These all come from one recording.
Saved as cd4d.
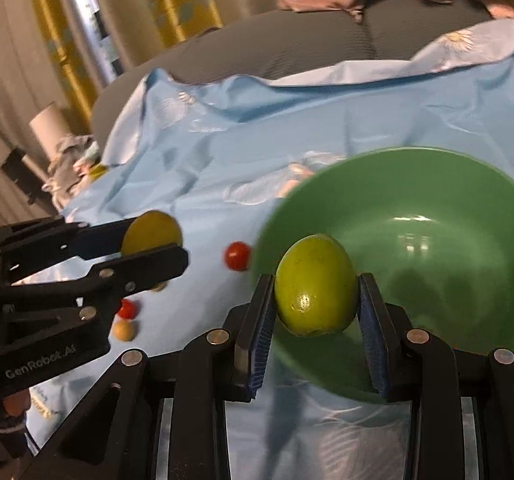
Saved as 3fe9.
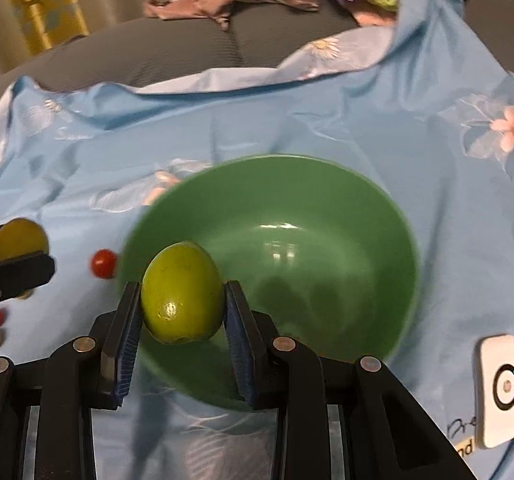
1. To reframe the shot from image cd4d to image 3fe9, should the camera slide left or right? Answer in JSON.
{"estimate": "right"}
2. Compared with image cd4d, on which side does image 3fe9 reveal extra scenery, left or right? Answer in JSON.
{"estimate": "right"}
